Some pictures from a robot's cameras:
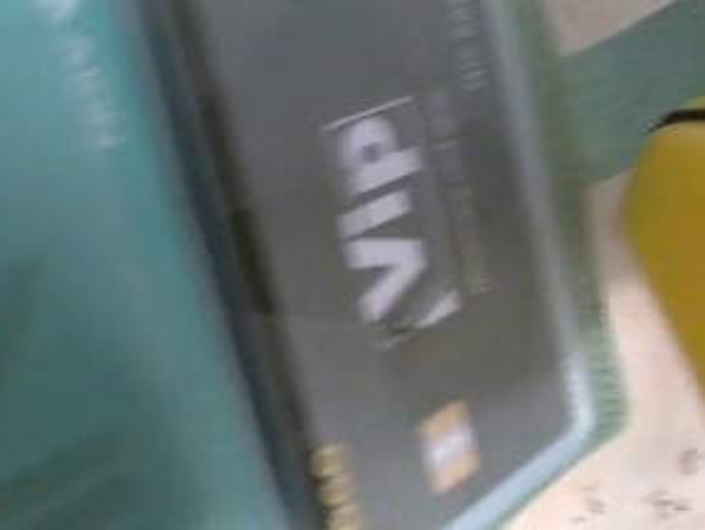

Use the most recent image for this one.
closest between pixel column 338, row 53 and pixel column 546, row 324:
pixel column 338, row 53
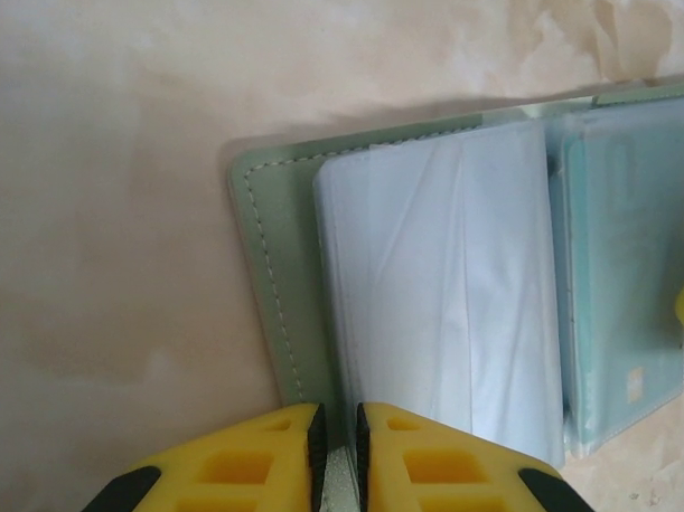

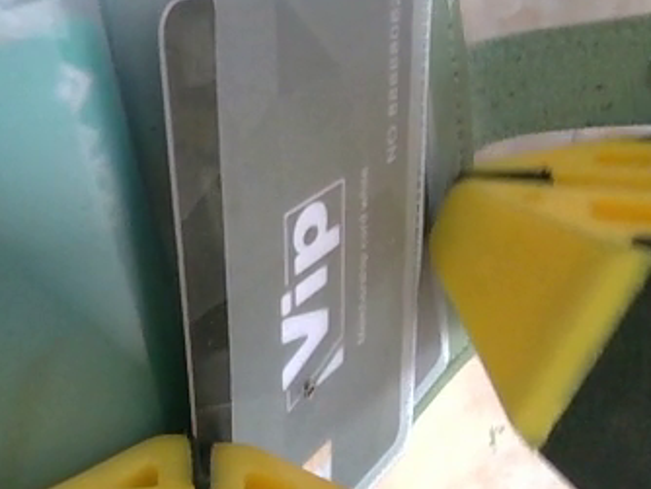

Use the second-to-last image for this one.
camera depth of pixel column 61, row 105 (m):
0.07
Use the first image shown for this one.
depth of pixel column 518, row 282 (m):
0.15
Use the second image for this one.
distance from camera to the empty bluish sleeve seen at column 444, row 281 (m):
0.10
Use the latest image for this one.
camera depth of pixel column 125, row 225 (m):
0.08
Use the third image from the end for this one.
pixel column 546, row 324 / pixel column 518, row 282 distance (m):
0.01
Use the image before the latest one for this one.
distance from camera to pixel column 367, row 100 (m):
0.09
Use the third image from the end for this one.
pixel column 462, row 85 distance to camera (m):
0.14
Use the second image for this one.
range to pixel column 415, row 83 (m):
0.10
